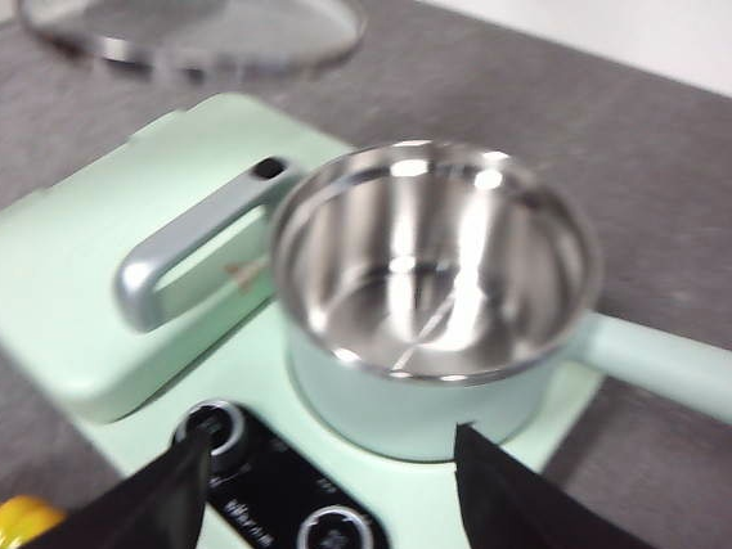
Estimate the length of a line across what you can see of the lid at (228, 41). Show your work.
True span ≈ 17.9 cm
Edges: (48, 41), (359, 41)
Span in the image = 359 - 48 = 311 px
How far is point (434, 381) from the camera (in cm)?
23.7
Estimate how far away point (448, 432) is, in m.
0.276
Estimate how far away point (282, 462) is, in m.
0.306
